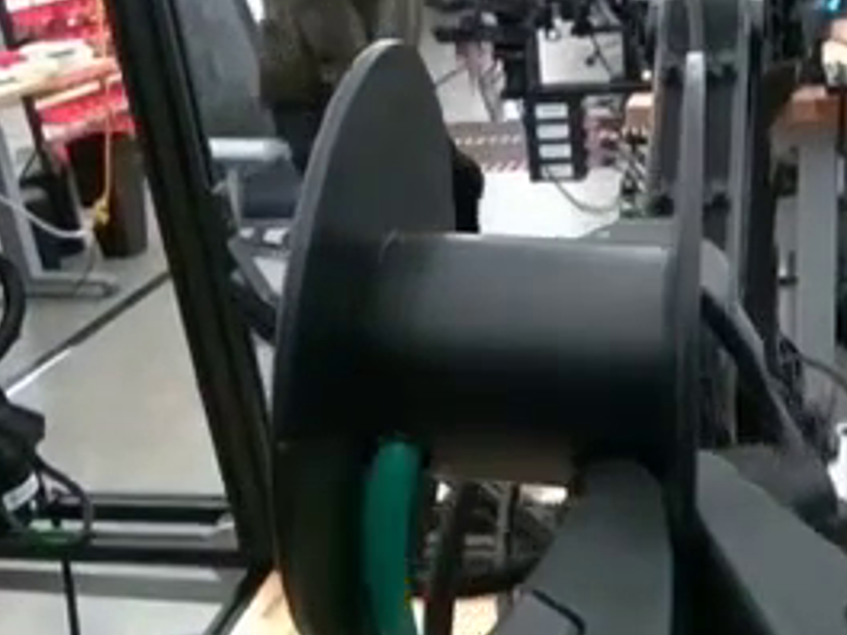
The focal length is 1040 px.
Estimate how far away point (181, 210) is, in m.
0.667
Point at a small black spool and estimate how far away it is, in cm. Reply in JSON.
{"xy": [498, 351], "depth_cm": 11.3}
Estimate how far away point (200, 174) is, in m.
0.666
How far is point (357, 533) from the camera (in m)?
0.117
